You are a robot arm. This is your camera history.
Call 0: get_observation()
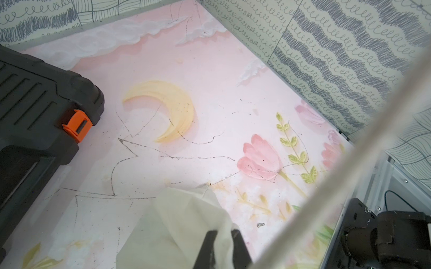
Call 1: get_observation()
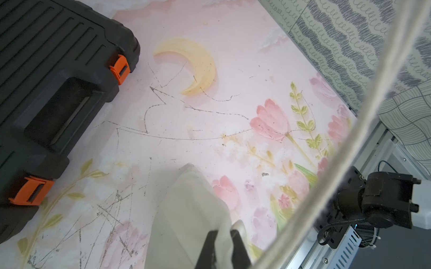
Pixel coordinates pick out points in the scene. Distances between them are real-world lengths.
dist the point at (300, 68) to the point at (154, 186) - 51 cm
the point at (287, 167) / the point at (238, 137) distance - 14 cm
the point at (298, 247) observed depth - 37 cm
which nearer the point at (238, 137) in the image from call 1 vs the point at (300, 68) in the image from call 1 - The point at (238, 137) in the image from call 1
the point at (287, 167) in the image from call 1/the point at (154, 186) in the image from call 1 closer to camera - The point at (154, 186) in the image from call 1
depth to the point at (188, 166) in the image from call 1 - 37 cm
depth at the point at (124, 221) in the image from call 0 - 30 cm
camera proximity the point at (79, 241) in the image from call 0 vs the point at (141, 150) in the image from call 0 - The point at (79, 241) in the image from call 0
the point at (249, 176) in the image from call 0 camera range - 38 cm
